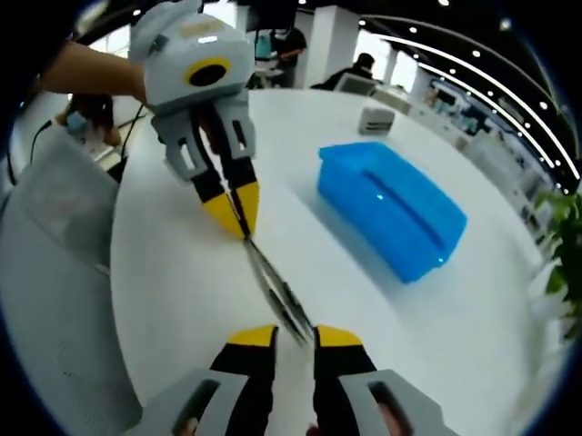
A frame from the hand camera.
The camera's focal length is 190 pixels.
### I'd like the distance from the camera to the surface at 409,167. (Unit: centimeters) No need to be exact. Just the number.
21

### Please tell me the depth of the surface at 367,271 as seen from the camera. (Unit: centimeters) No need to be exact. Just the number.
17

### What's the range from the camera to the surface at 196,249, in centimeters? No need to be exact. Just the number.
16

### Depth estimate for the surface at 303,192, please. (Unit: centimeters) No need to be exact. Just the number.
23

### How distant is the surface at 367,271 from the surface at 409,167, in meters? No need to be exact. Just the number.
0.16

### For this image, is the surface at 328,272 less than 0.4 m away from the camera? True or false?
true

